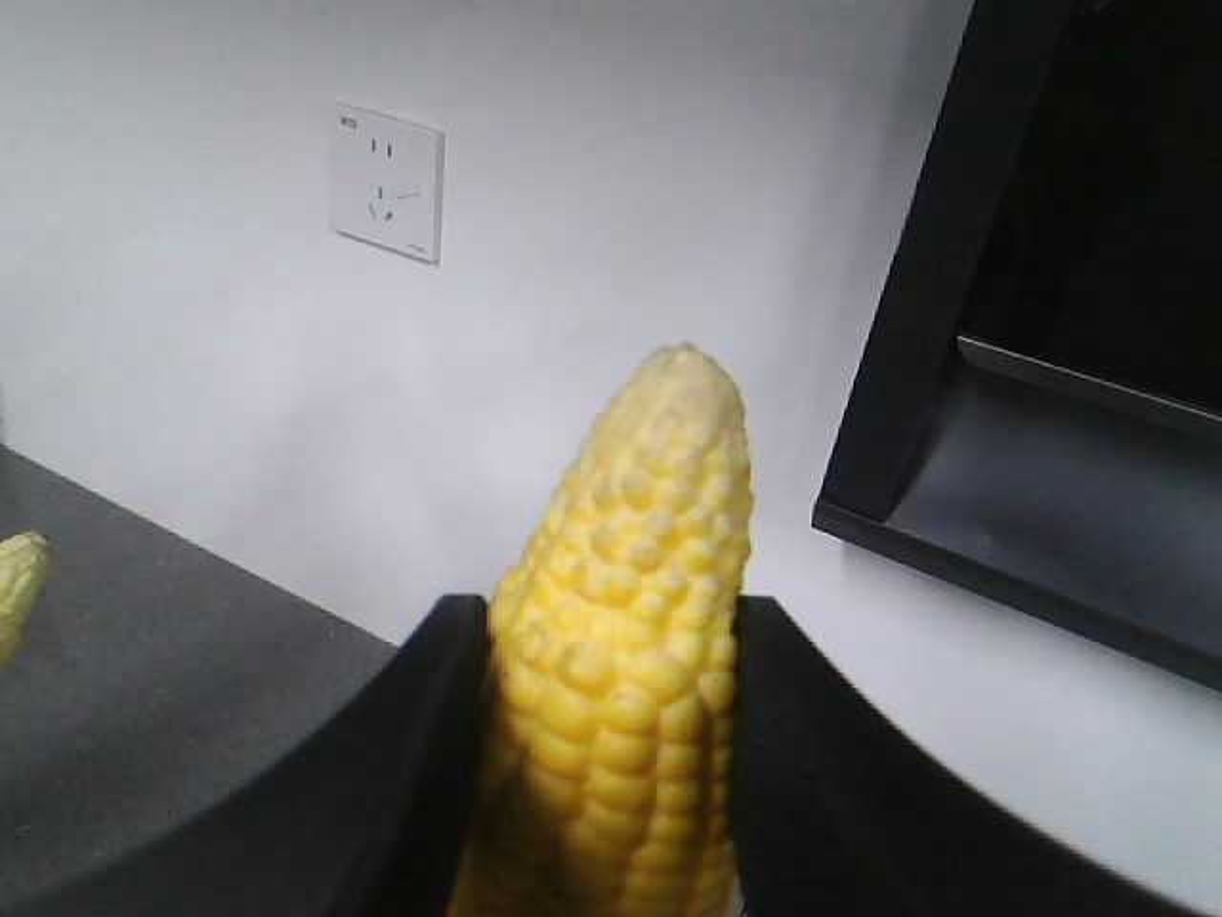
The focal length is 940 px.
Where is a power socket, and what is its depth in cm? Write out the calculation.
Position in the image: (386, 182)
Opposite edges: (382, 248), (389, 117)
Apparent span = sqrt((389 - 382)**2 + (248 - 117)**2) = 131 px
Real span ~ 8.9 cm
Depth = focal length * real span / apparent span = 940 * 8.9 / 131 = 63.9 cm
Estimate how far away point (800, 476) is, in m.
0.585
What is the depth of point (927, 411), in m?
0.459
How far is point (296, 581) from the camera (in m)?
0.863
